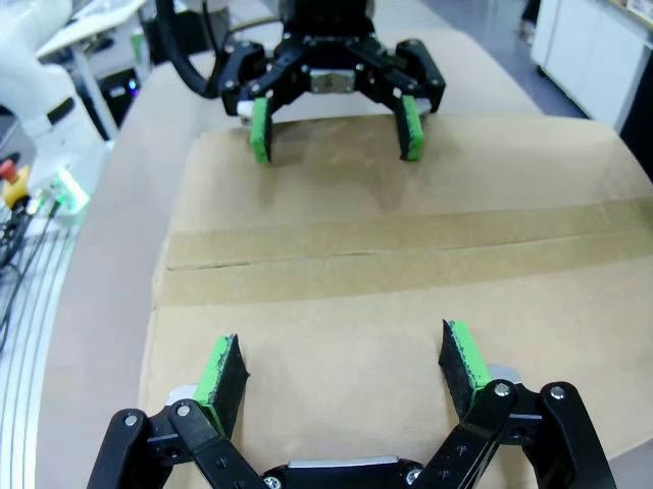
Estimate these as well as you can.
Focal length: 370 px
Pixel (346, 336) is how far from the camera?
The distance from the camera to pixel (346, 336) is 0.153 metres.
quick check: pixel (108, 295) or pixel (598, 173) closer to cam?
Between pixel (108, 295) and pixel (598, 173), the one that comes first in depth is pixel (598, 173).
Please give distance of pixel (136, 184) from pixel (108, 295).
A string stretched from pixel (136, 184) to pixel (108, 295) would measure 0.148 metres.
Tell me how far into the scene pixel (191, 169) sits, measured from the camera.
From the lens, pixel (191, 169) is about 0.231 metres away.
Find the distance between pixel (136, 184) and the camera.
Pixel (136, 184) is at a depth of 0.390 metres.
